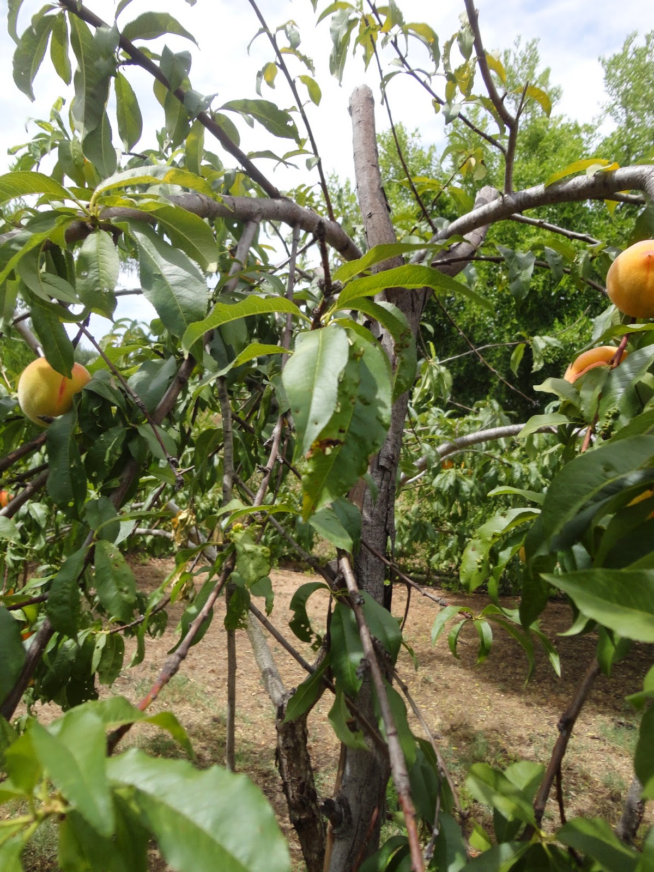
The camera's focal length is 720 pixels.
Operator: what is the distance from camera to the point at (106, 583) minus the distance to the thin twig seen at (562, 743)
Robot: Along the optical axis, the point at (106, 583) is offset behind the thin twig seen at (562, 743) by 10.2 centimeters.
Operator: what is the distance from camera to the point at (91, 144) minus the distance to the green leaf seen at (350, 425)
Robot: Along the optical axis, the point at (91, 144) is offset behind the green leaf seen at (350, 425) by 28.4 centimeters.
Operator: what is the distance from camera to the point at (637, 286) minus the distance to the point at (7, 667)
Robot: Along the optical axis, the point at (637, 286) is offset behind the point at (7, 667) by 15.6 centimeters.
Operator: From this vantage point, how far off is the narrow green leaf seen at (410, 283)?
Robot: Relative to the camera, the narrow green leaf seen at (410, 283) sits at a depth of 46.8 centimeters.
Operator: How distant is the thin twig seen at (562, 743) from the green leaf seen at (350, 425)?
Robot: The estimated distance from the thin twig seen at (562, 743) to the green leaf seen at (350, 425) is 27.0 centimeters.
Operator: Say how far the narrow green leaf seen at (410, 283) is from the point at (106, 583).
Robot: From the narrow green leaf seen at (410, 283) to the point at (106, 583) it is 34.9 centimeters.
Operator: distance the point at (91, 144) and the point at (637, 286)
Robot: The distance from the point at (91, 144) to the point at (637, 286) is 54.1 centimeters.
